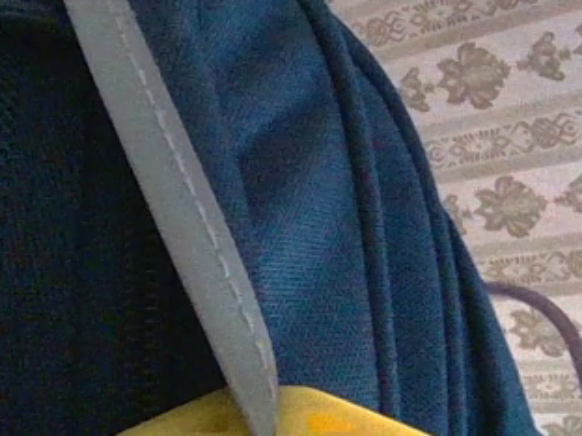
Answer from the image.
Q: Find the depth of the spot at pixel <553, 110>. Use a full sentence.
A: The range from the camera to the spot at pixel <553, 110> is 70.1 cm.
Q: What's the camera depth reading for the spot at pixel <32, 278>? Use a full sentence.
A: Relative to the camera, the spot at pixel <32, 278> sits at a depth of 10.0 cm.
Q: Please report the distance between the lens and the spot at pixel <64, 289>. Use a full sentence.
A: From the lens, the spot at pixel <64, 289> is about 10.1 cm away.
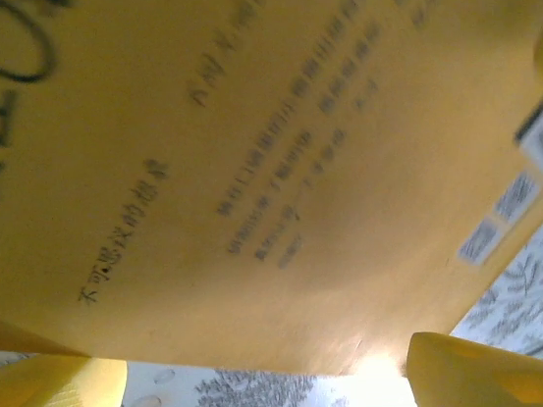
Q: Find the depth of the spot at pixel <407, 395>. Use a full sentence.
A: The range from the camera to the spot at pixel <407, 395> is 22.0 cm.
Q: What's the camera depth reading for the spot at pixel <291, 115>? Use a full sentence.
A: Relative to the camera, the spot at pixel <291, 115> sits at a depth of 7.1 cm.
Q: Please report the distance between the lens and the spot at pixel <354, 49>. Use a full sentence.
A: From the lens, the spot at pixel <354, 49> is about 7.0 cm away.
